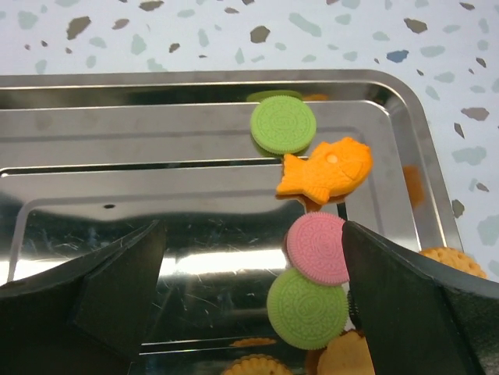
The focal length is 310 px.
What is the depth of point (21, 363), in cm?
6.3
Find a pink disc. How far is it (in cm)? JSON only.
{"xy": [318, 248], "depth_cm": 17.1}
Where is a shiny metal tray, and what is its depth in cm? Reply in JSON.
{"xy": [117, 156], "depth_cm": 19.9}
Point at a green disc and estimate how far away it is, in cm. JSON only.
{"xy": [283, 125], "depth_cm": 20.3}
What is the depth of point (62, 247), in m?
0.178
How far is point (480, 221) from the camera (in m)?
0.198
